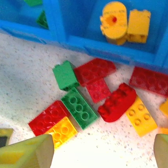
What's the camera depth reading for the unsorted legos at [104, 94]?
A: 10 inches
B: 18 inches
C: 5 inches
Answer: A
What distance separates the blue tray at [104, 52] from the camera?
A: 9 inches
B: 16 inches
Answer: A
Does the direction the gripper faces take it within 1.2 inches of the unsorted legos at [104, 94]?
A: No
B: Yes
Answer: A
